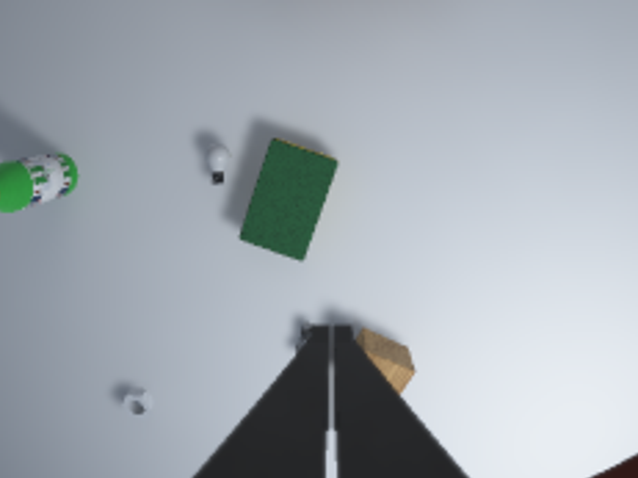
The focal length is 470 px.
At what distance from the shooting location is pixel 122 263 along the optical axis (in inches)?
17.99

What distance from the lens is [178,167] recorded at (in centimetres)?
43.1

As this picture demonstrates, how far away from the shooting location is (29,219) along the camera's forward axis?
0.45 metres

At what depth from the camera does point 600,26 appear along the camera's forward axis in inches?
15.06

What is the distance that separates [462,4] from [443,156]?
14.8 centimetres

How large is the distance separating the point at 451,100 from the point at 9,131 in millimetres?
462

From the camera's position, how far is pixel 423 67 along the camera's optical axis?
402mm

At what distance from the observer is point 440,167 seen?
0.42 meters

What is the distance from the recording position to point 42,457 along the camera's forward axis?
21.00 inches

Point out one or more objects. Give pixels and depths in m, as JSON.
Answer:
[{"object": "sponge", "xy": [288, 200], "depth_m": 0.411}, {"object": "bulb", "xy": [216, 161], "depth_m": 0.407}, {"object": "nut", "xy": [133, 407], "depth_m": 0.491}, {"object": "bottle", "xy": [20, 183], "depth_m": 0.339}]

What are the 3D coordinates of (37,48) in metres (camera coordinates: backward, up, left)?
(-0.404, 0.196, 0.299)

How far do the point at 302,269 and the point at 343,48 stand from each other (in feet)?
0.69

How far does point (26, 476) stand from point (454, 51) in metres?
0.79

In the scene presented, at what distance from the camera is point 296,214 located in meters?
0.41

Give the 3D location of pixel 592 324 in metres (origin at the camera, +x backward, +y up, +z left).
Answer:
(-0.461, -0.100, -0.306)
